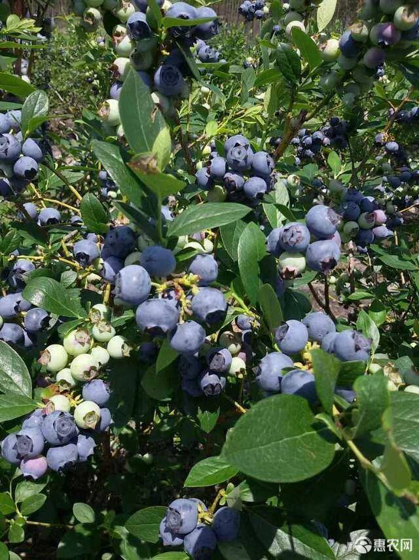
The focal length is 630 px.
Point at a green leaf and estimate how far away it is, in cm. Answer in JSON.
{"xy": [279, 440], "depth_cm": 22.1}
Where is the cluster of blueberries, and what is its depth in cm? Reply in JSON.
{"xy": [295, 343], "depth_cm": 26.9}
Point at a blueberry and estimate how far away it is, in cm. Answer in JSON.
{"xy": [133, 284], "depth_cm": 24.7}
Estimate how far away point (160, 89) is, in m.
0.32
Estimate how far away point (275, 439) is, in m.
0.22
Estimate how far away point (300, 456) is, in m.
0.22
